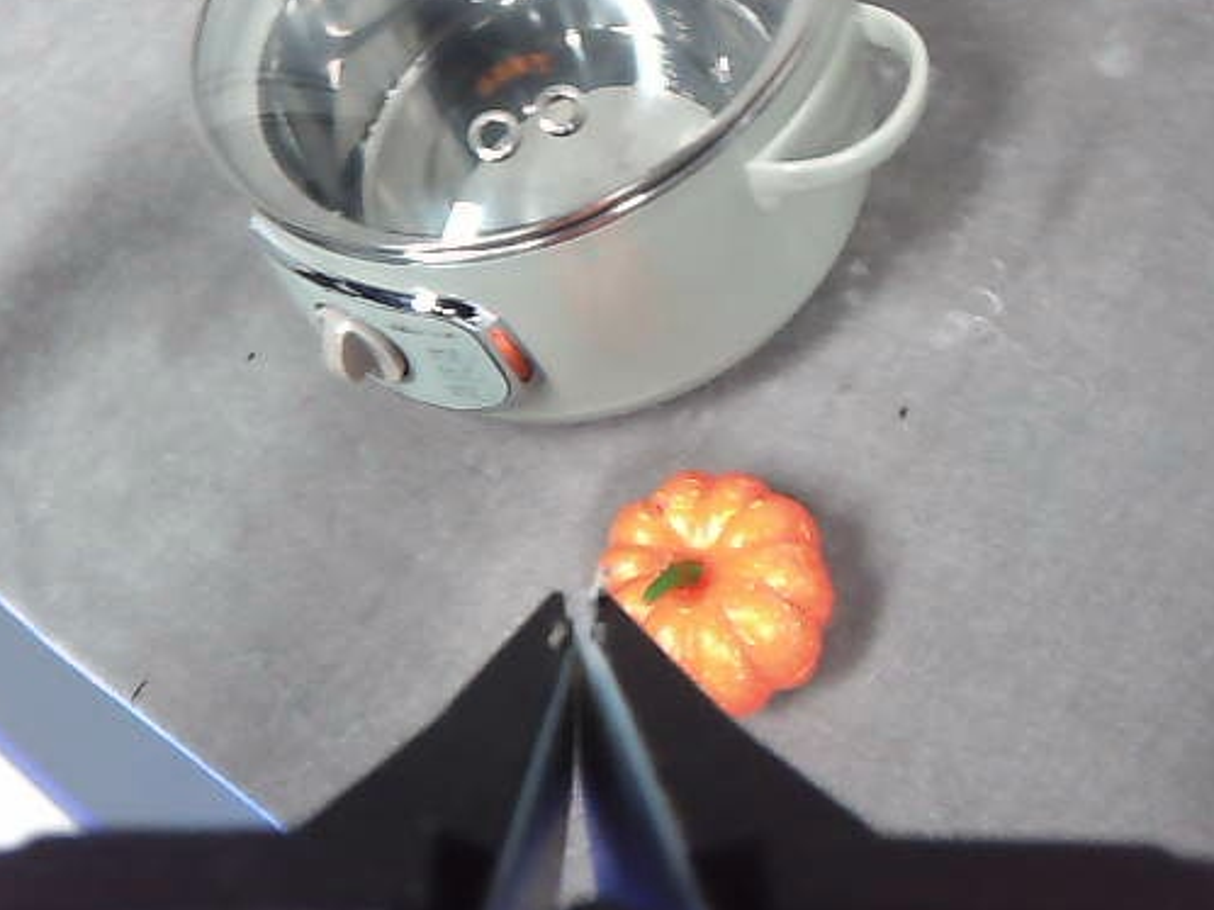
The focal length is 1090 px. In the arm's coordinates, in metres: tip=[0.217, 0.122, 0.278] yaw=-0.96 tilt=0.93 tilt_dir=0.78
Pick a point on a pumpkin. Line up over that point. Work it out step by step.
Pumpkin: at (721, 585)
Going straight down, the gripper lands at: (760, 904)
Offset right in the picture ≈ 0.000 m
Offset up in the picture ≈ 0.088 m
Picture right, in the arm's axes = (cos(yaw), sin(yaw)) = (cos(-0.96), sin(-0.96)) = (0.574, -0.819)
Picture up, in the arm's axes = (-sin(yaw), cos(yaw)) = (0.819, 0.574)
Move = offset right · picture right + offset up · picture up = 0.000 · (0.574, -0.819) + 0.088 · (0.819, 0.574) = (0.072, 0.051) m
Goal = tip + move = (0.217, 0.122) + (0.072, 0.051) = (0.289, 0.173) m
Length of the move = √(0.072² + 0.051²) = 0.088 m
Lined up before the move (within 0.02 m)? 0.088 ≥ 0.02, so no
